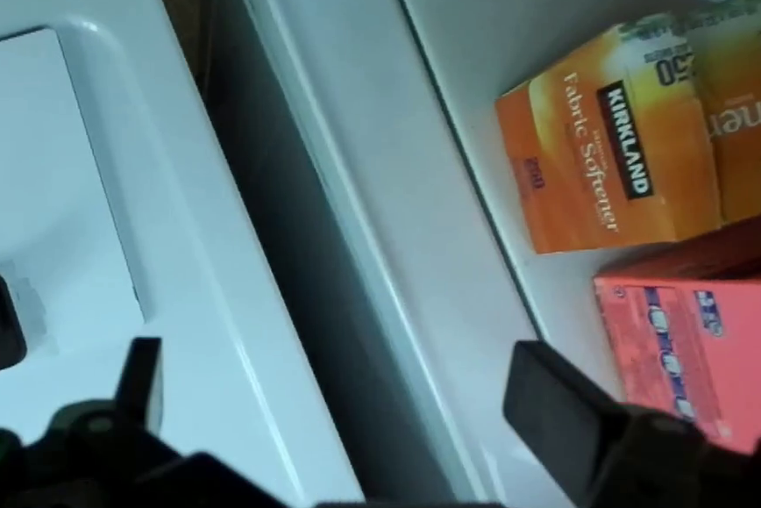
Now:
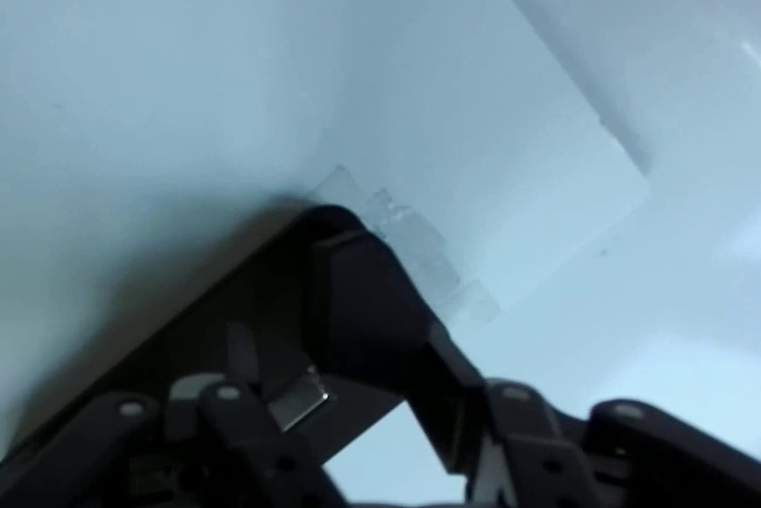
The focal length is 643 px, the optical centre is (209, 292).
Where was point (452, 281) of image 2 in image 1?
[42, 331]
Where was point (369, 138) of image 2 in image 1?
[29, 253]
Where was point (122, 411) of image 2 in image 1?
on the gripper
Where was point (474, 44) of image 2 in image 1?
[90, 231]
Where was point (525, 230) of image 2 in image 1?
[83, 321]
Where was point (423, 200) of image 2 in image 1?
[43, 290]
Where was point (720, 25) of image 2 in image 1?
[203, 266]
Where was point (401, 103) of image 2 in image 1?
[49, 244]
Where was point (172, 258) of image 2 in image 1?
out of view
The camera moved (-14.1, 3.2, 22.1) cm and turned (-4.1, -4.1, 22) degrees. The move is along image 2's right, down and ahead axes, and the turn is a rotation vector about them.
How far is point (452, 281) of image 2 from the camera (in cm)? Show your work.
In image 1: (42, 331)
Lens distortion: small
Corrected for the turn = (42, 331) rotated by (4.1, 4.1, -22) degrees = (107, 336)
Shift in x = 107 − 452 = -345 px
Pixels from centre = 107 − 209 = -102 px
Depth = (focal length × move right − pixels from centre × move ahead) ÷ shift = (643 × (-14.1) − (-102) × 22.1) ÷ (-345) = (-9066.3 − (-2254.2)) ÷ (-345) = -6812.1 ÷ (-345) = 19.7 cm
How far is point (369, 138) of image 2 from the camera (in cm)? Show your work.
In image 1: (29, 253)
Lens distortion: small
Corrected for the turn = (29, 253) rotated by (4.1, 4.1, -22) degrees = (66, 270)
Shift in x = 66 − 369 = -303 px
Pixels from centre = 66 − 209 = -143 px
Depth = (focal length × move right − pixels from centre × move ahead) ÷ shift = (643 × (-14.1) − (-143) × 22.1) ÷ (-303) = (-9066.3 − (-3160.3)) ÷ (-303) = -5906 ÷ (-303) = 19.5 cm
